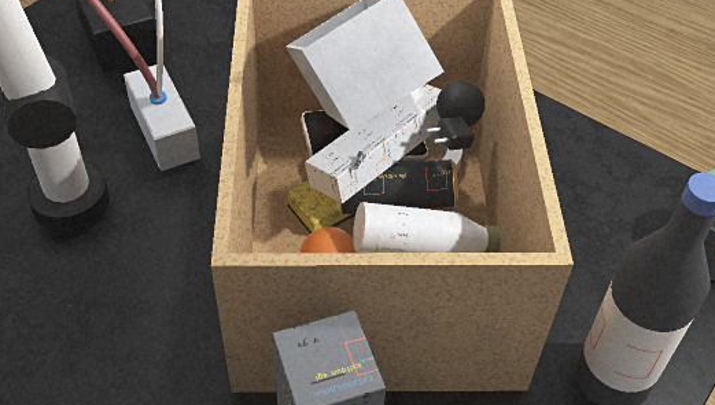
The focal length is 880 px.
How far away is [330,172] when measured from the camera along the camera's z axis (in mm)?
918

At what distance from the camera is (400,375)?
2.876ft

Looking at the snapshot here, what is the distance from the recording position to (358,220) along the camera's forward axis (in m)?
0.86

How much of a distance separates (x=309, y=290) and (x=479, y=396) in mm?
250

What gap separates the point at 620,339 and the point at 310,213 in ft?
1.20

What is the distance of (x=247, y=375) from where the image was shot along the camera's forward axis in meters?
0.87

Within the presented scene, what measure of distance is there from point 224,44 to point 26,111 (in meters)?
0.41

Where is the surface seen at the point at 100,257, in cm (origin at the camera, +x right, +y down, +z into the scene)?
(-29.1, 6.2, 99.5)

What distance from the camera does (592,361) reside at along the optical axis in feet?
2.86

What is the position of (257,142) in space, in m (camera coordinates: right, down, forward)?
(-0.123, -0.074, 1.075)

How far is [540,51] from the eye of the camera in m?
2.28

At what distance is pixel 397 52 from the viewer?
83.2 centimetres

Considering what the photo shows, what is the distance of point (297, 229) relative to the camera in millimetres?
1024

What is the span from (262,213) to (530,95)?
0.35 meters
